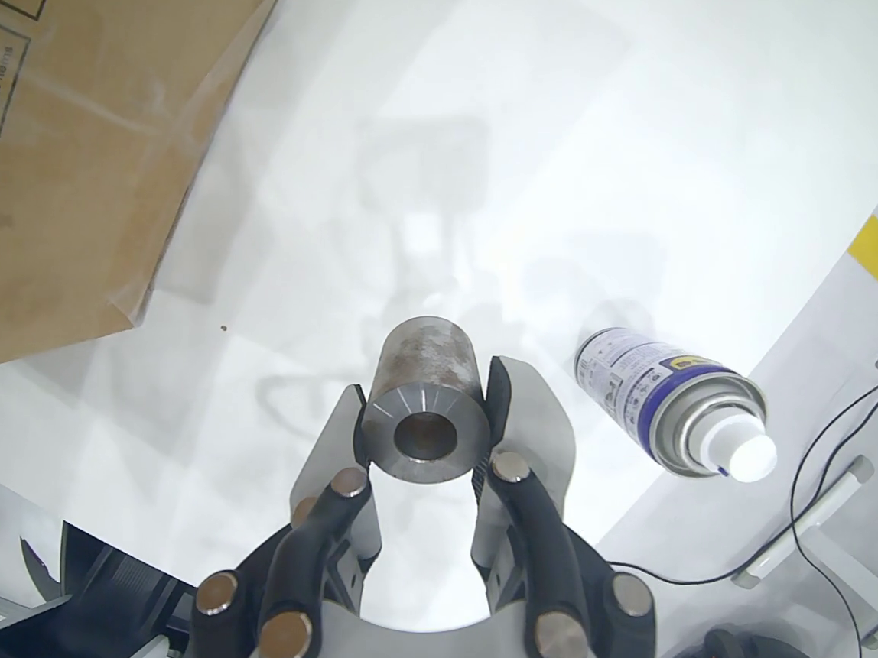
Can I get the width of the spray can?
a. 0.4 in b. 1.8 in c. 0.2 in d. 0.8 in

b. 1.8 in

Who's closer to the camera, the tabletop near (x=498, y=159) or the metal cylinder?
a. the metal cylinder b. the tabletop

a. the metal cylinder

